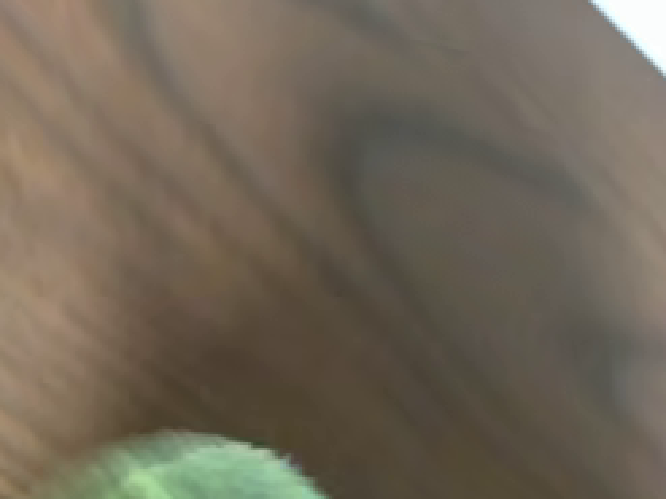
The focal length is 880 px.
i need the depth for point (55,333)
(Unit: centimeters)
20.6 cm
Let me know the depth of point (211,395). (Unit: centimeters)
22.5 cm
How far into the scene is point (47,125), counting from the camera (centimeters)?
21.3 cm
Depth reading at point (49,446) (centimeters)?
20.1 cm
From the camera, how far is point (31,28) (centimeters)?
21.4 cm
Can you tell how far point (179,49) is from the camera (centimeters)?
23.4 cm
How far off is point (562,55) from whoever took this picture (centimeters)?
30.6 cm
